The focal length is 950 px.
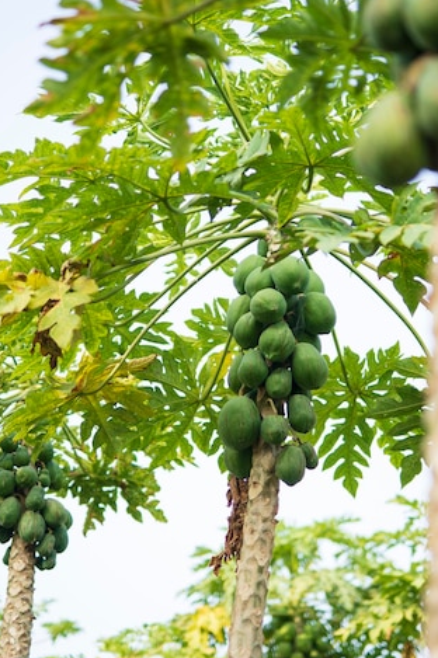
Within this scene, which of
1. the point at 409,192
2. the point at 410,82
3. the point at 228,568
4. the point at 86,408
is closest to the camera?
the point at 410,82

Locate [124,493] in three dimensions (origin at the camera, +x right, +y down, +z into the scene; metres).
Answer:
(-0.58, 1.00, 5.79)

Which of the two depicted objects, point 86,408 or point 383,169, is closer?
point 383,169

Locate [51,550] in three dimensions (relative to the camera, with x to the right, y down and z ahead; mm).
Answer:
(-943, 1247, 5351)

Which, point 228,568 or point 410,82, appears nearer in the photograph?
point 410,82

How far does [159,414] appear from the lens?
3827mm

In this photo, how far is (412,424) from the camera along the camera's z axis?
3480 millimetres

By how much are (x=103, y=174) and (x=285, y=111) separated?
0.60 metres

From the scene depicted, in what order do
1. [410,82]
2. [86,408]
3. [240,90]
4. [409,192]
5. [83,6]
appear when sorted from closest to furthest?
[410,82] → [83,6] → [409,192] → [86,408] → [240,90]

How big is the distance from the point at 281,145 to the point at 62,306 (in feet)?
2.76

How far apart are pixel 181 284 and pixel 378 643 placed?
4.75 meters

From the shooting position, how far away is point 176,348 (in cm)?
382

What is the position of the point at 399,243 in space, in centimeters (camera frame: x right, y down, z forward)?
(55, -26, 288)

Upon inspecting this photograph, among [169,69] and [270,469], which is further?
[270,469]

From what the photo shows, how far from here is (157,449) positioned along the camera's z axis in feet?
13.2

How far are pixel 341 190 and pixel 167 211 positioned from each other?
60 cm

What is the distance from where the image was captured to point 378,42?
1430 millimetres

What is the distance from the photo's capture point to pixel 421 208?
2.67 m

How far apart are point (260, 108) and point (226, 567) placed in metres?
5.43

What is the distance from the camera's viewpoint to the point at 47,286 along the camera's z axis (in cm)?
296

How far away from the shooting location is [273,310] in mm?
3109

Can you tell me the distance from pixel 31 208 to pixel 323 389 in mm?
1372

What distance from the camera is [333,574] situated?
8.87 meters
